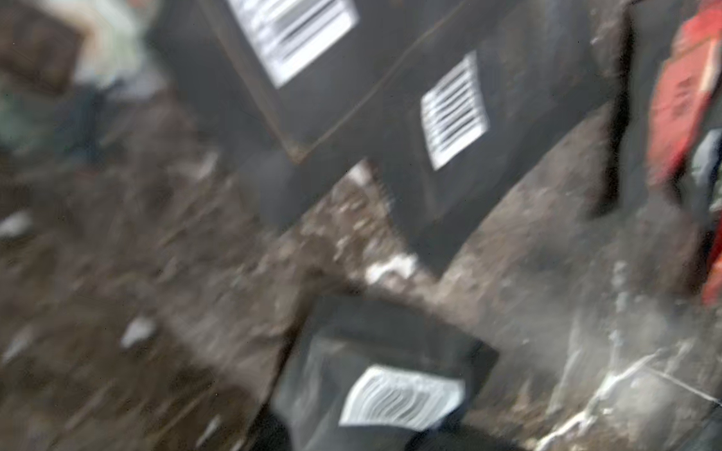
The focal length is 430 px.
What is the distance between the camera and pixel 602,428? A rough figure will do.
about 28 cm
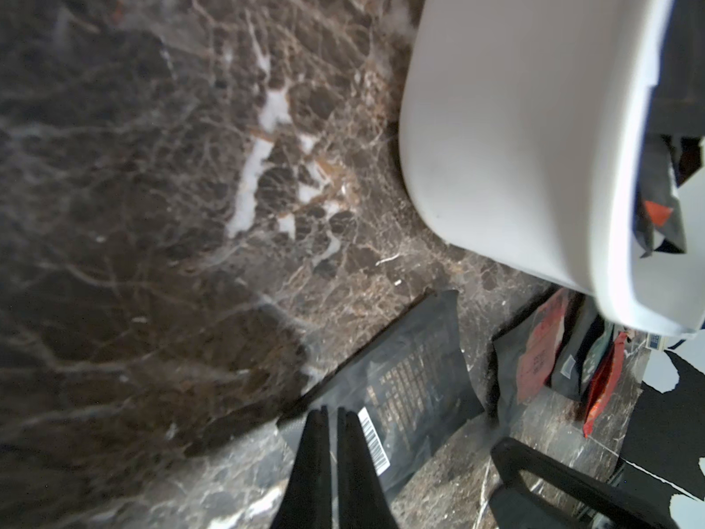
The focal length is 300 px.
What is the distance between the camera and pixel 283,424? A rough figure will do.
about 10 cm
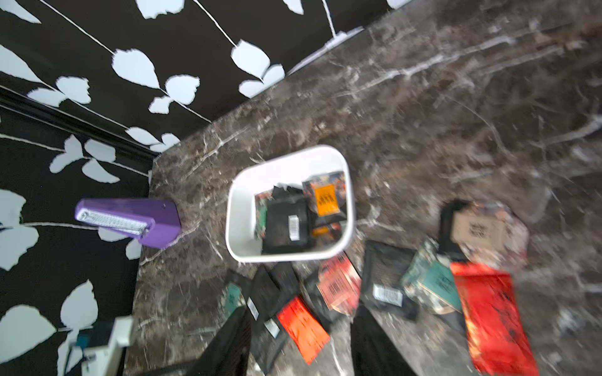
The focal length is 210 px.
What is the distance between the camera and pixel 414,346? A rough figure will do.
about 27 cm
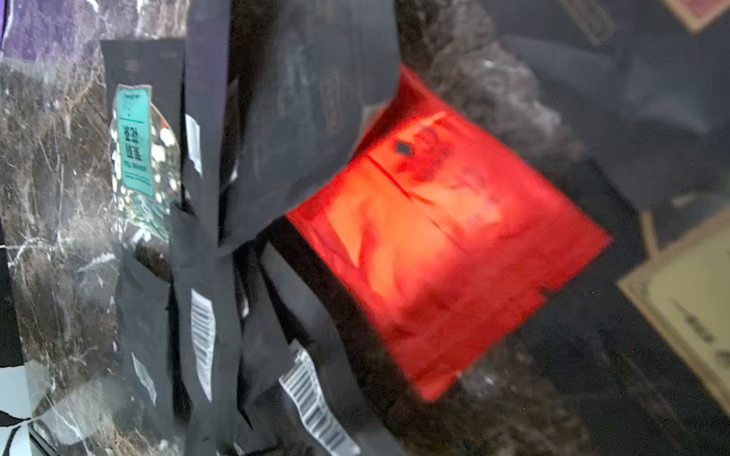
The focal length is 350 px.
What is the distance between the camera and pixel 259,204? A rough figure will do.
about 11 cm
